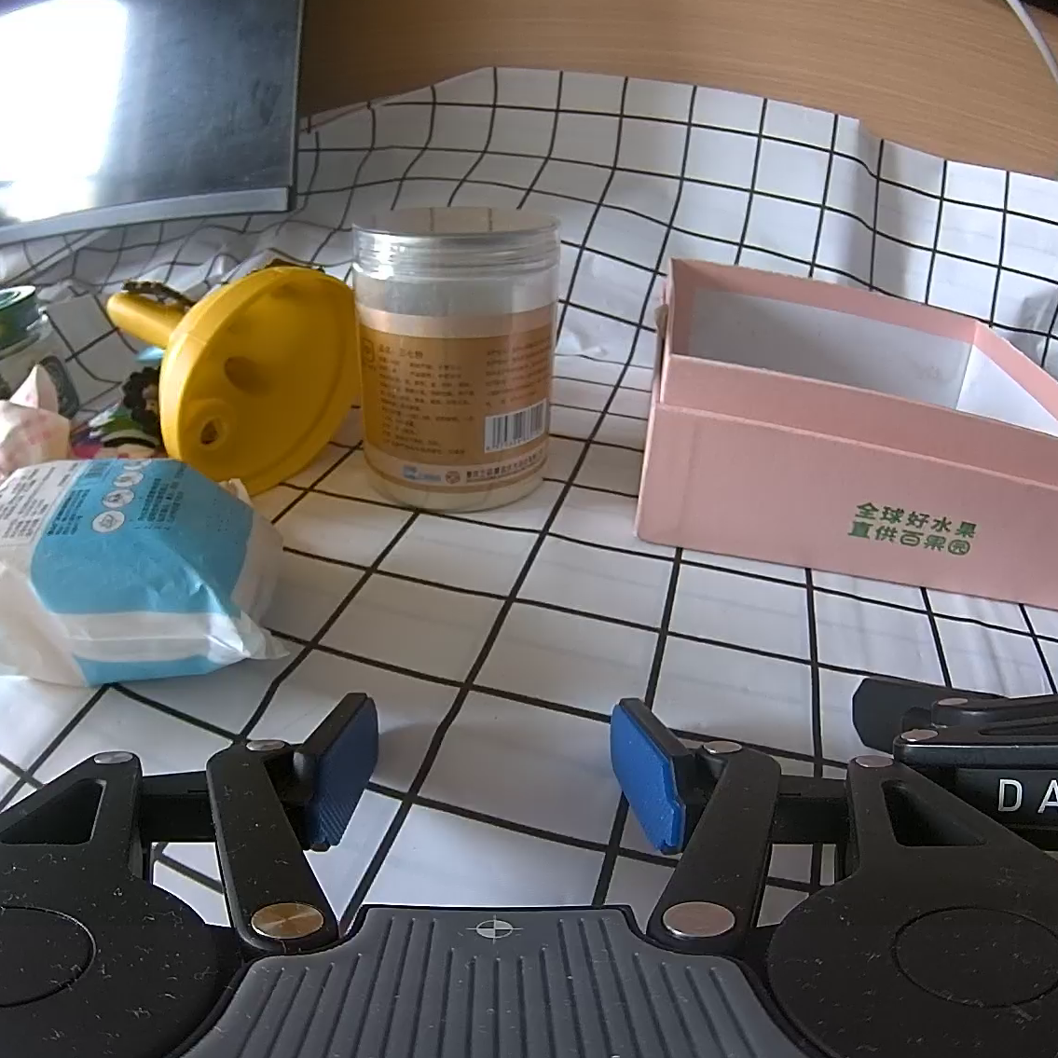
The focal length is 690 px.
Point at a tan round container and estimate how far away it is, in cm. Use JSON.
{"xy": [455, 289], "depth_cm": 20.8}
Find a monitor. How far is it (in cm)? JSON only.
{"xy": [41, 83], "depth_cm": 36.8}
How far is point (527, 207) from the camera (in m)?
0.407
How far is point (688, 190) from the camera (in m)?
0.395
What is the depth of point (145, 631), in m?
0.152
